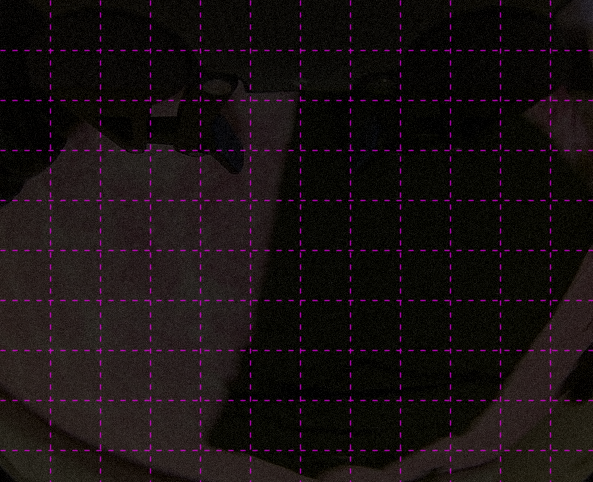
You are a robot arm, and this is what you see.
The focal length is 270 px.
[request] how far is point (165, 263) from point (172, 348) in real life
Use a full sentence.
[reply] Between point (172, 348) and point (165, 263), the distance is 9.6 centimeters.
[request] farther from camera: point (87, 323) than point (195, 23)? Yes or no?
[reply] Yes
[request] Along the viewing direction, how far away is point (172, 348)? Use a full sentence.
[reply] Point (172, 348) appears at a camera distance of 23.1 centimeters.
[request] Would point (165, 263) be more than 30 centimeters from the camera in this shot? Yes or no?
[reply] No
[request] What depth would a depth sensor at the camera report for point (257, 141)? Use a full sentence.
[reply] The camera is separated from point (257, 141) by 16.9 centimeters.
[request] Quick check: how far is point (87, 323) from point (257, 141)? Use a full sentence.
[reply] A string stretched from point (87, 323) to point (257, 141) would measure 25.5 centimeters.
